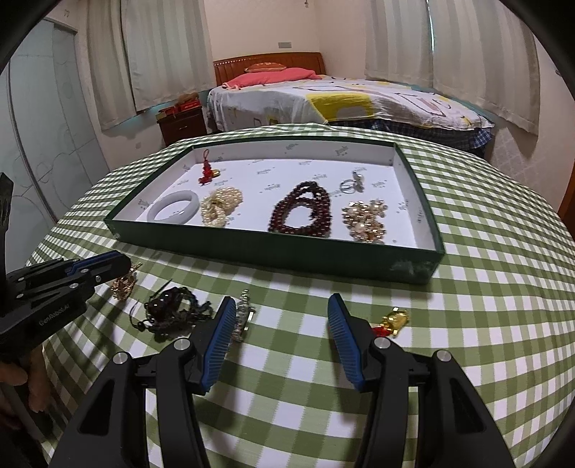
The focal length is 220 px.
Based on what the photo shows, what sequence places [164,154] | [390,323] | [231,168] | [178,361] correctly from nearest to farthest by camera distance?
[178,361] → [390,323] → [231,168] → [164,154]

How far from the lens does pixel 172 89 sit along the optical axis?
65.38 inches

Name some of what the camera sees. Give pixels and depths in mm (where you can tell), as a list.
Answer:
- crystal brooch (244, 315): 133 mm
- small ring (350, 184)
- dark bead bracelet (172, 311)
- red-gold charm (393, 320): 116 mm
- green tray (273, 252): 151 mm

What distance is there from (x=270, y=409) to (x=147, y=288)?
0.459 feet

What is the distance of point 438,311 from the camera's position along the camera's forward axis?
0.118 m

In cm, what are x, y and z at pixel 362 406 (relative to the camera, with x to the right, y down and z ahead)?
(4.4, 8.4, 8.8)

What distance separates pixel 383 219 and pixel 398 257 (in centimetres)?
7.8

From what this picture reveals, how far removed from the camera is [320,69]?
210.2 cm

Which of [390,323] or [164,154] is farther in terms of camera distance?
[164,154]

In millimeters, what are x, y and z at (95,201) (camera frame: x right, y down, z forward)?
(-404, -98, 346)

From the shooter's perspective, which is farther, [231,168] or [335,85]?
[335,85]

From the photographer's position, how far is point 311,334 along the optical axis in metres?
0.125

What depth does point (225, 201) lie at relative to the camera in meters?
0.215

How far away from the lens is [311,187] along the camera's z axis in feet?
0.675

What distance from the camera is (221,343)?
8.7cm

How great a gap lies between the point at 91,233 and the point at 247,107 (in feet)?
2.960

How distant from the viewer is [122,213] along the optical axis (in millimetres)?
221

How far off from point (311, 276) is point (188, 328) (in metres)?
0.094
